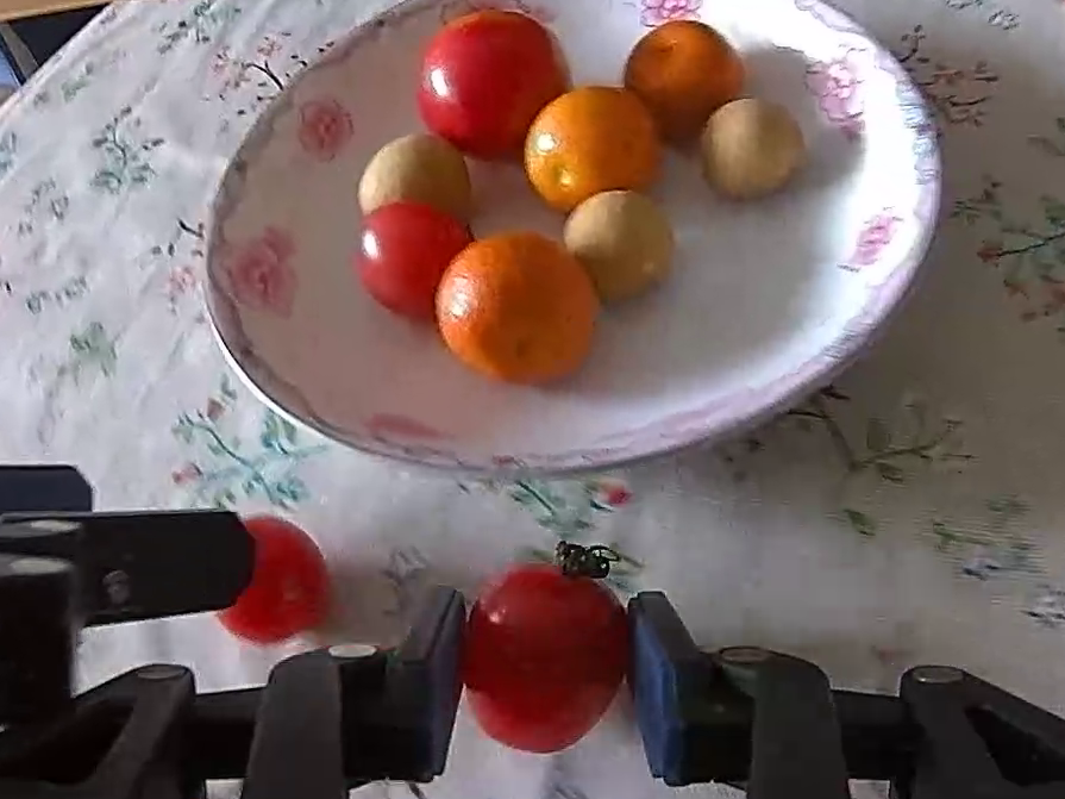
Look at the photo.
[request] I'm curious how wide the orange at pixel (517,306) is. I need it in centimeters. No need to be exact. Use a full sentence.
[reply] Measured across, the orange at pixel (517,306) comes to 3 cm.
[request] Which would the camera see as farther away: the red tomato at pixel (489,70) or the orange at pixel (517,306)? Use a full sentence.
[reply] Between the red tomato at pixel (489,70) and the orange at pixel (517,306), the more distant from the lens is the red tomato.
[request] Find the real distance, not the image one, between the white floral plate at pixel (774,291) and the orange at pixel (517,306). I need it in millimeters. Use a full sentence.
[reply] In the real scene, the white floral plate at pixel (774,291) and the orange at pixel (517,306) are separated by 63 mm, point to point.
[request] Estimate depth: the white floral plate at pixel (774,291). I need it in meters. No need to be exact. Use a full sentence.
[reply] The range from the camera to the white floral plate at pixel (774,291) is 0.20 m.
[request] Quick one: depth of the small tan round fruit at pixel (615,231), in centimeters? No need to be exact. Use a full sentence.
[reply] The small tan round fruit at pixel (615,231) sits 20 cm from the camera.
